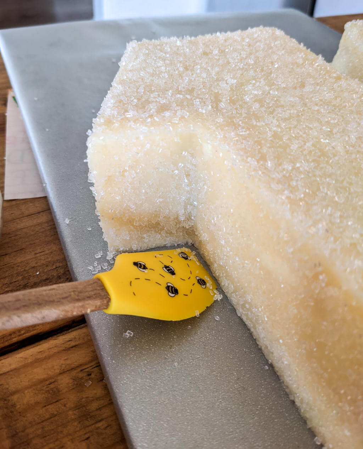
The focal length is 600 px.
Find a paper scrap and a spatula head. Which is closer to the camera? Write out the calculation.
Paper scrap: at (19, 157), depth ≈ 43.2 cm
Spatula head: at (159, 284), depth ≈ 31.6 cm
Depths: 31.6 < 43.2
Answer: spatula head
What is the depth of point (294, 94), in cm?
34.3
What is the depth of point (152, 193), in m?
0.34
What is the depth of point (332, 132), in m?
0.32
